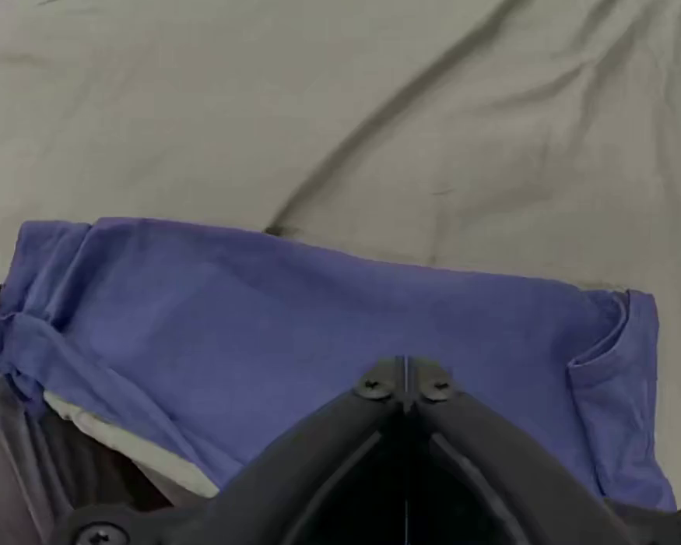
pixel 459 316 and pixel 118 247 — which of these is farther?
pixel 118 247

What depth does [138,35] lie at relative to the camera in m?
0.481

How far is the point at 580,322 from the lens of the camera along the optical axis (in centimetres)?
23.6

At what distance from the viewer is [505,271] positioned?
0.887 feet

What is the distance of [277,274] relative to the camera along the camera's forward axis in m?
0.302

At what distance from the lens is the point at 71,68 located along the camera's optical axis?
49.3cm

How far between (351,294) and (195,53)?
33.4cm

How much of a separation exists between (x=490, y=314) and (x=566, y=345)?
0.050 m

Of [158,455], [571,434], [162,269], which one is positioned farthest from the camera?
[162,269]

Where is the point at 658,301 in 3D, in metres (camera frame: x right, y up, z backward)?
(0.200, -0.029, -0.236)

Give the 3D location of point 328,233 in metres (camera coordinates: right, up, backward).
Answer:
(-0.008, 0.027, -0.311)

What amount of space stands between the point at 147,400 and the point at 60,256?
6.73 inches

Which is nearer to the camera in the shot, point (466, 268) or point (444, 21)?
point (466, 268)

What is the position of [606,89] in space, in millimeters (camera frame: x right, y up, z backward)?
(218, 142, -294)

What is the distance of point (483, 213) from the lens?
0.944ft

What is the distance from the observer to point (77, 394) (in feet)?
0.964

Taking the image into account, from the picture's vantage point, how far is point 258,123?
1.199ft

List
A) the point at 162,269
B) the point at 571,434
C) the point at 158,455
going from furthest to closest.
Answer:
the point at 162,269 → the point at 158,455 → the point at 571,434

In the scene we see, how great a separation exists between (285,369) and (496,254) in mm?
153

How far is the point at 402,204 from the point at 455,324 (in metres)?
0.095

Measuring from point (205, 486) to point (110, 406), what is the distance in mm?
86

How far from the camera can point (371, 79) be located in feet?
1.164

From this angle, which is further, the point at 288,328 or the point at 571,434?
the point at 288,328
